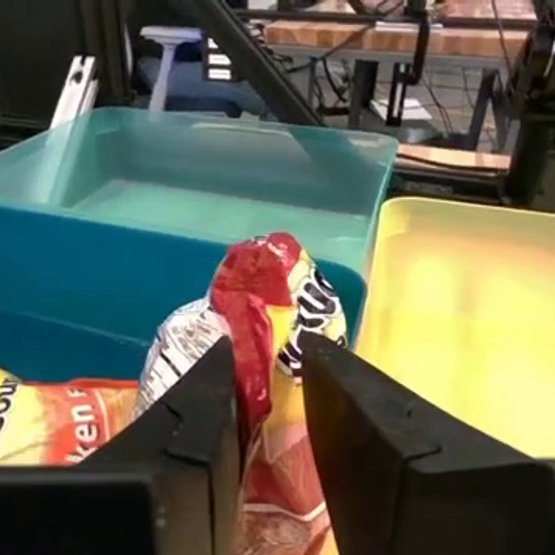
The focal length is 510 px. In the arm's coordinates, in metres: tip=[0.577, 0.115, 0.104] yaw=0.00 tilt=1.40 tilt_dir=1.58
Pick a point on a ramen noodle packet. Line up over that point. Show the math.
Ramen noodle packet: at (17, 422)
Where the gripper would land: (284, 363)
Offset right in the picture ≈ -0.067 m
Offset up in the picture ≈ 0.007 m, after correcting for the viewing angle (in raw pixels, the point is below the landing spot)
Picture right, in the arm's axes = (cos(yaw), sin(yaw)) = (cos(0.00), sin(0.00)) = (1.000, 0.000)
Picture up, in the arm's axes = (-sin(yaw), cos(yaw)) = (0.000, 1.000)
Move = offset right × picture right + offset up × picture up = -0.067 × (1.000, 0.000) + 0.007 × (0.000, 1.000) = (-0.067, 0.007) m
Goal = tip + move = (0.577, 0.115) + (-0.067, 0.007) = (0.510, 0.122) m
Distance to move = √((-0.067)² + 0.007²) = 0.067 m
Lined up already (within 0.02 m)? 0.067 ≥ 0.02, so no
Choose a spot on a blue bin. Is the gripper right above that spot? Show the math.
Blue bin: at (42, 293)
Where the gripper would land: (284, 363)
Offset right in the picture ≈ -0.124 m
Offset up in the picture ≈ 0.157 m
Picture right, in the arm's axes = (cos(yaw), sin(yaw)) = (cos(0.00), sin(0.00)) = (1.000, 0.000)
Picture up, in the arm's axes = (-sin(yaw), cos(yaw)) = (0.000, 1.000)
Move = offset right × picture right + offset up × picture up = -0.124 × (1.000, 0.000) + 0.157 × (0.000, 1.000) = (-0.124, 0.157) m
Goal = tip + move = (0.577, 0.115) + (-0.124, 0.157) = (0.453, 0.272) m
Distance to move = √((-0.124)² + 0.157²) = 0.200 m
Lined up (within 0.02 m)? 0.200 ≥ 0.02, so no
